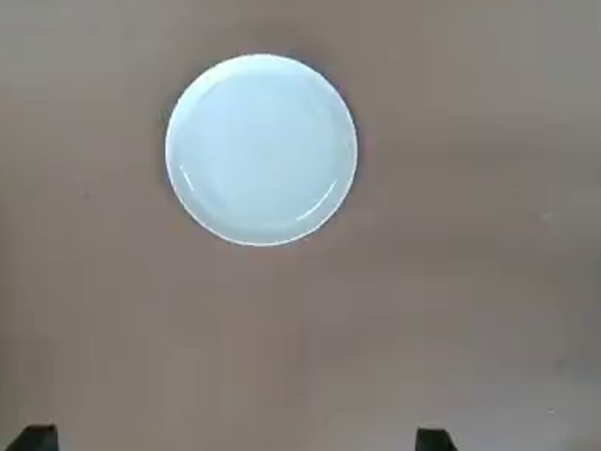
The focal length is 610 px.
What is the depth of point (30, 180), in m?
0.609
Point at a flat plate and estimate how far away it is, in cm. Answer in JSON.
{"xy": [259, 149], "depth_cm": 59.2}
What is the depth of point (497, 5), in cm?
56.6
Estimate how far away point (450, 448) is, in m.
0.127
